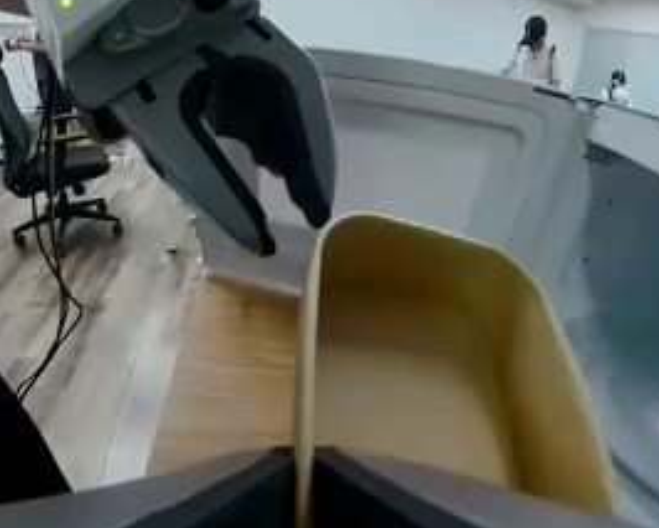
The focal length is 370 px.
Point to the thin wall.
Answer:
(308, 387)

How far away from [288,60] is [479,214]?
23.5cm

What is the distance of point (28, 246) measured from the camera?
69.56 inches

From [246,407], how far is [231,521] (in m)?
0.23

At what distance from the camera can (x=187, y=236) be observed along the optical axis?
82.85 inches

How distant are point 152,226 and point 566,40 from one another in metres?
5.93

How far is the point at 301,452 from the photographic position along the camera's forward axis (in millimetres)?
104

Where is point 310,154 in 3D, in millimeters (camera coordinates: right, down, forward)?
(-9, -53, 177)

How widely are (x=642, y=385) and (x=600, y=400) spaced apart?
0.07 m

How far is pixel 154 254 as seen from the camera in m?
1.89

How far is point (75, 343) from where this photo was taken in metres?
1.25

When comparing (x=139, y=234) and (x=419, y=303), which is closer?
(x=419, y=303)

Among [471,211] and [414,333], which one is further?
[471,211]

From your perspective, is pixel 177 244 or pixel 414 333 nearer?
pixel 414 333

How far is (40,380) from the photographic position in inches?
42.11

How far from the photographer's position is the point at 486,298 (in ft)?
0.56

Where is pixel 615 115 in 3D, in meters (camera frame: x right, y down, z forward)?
(0.218, -0.112, 0.235)

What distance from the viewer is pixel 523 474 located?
5.52 inches
